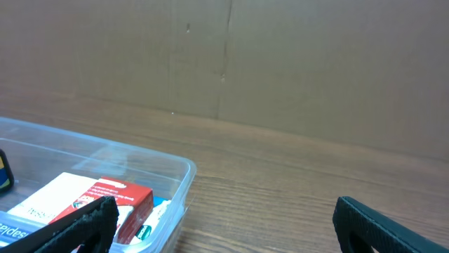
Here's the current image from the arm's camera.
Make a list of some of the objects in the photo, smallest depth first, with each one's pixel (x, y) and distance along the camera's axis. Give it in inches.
red and white box: [135, 202]; 9.6 in
clear plastic bin: [36, 154]; 12.9 in

